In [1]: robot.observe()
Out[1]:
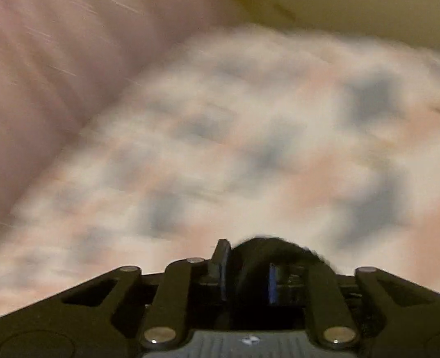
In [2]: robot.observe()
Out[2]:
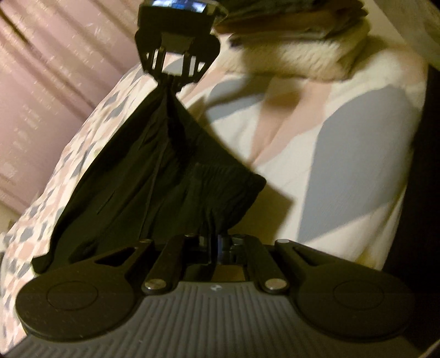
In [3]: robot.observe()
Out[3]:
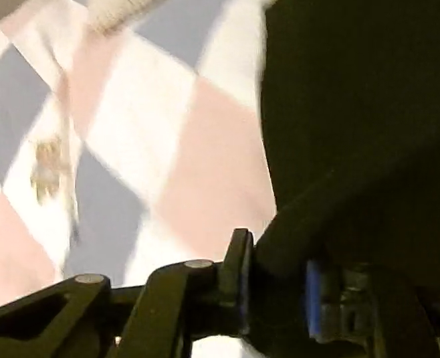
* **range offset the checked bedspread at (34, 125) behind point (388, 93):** 267mm
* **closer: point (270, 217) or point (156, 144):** point (270, 217)
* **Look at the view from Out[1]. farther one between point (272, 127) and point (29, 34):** point (29, 34)
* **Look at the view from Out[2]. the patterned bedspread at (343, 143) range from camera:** 168mm
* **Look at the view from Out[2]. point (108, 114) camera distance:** 872mm
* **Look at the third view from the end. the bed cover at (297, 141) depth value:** 590mm
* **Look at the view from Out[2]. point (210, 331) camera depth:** 42mm
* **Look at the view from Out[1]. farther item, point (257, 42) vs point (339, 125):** point (257, 42)
